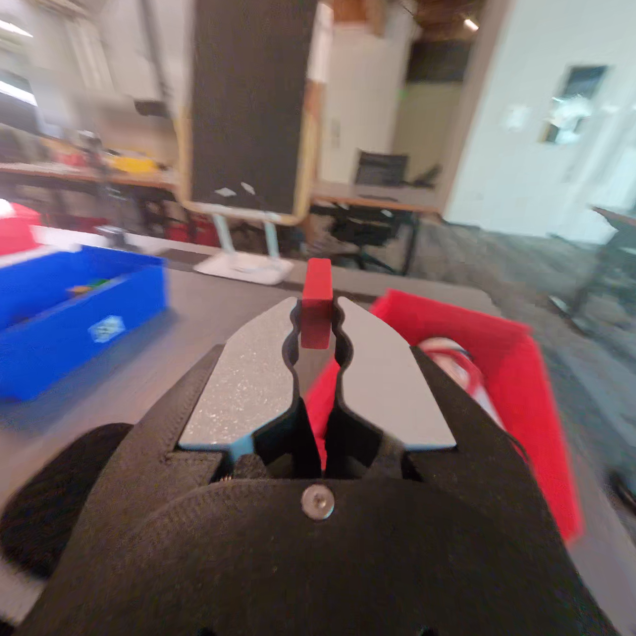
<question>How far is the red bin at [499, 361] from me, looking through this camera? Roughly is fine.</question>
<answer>42 centimetres or so.</answer>
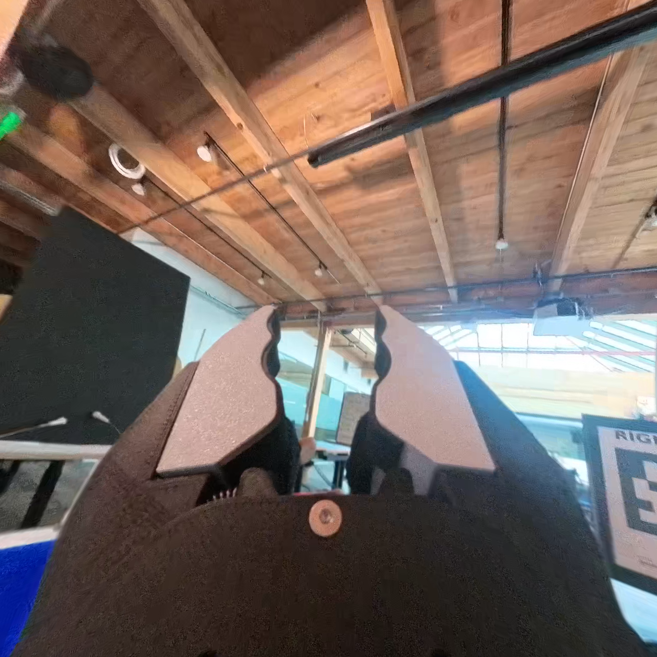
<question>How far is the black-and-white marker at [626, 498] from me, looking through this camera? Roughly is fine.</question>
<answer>52 centimetres or so.</answer>
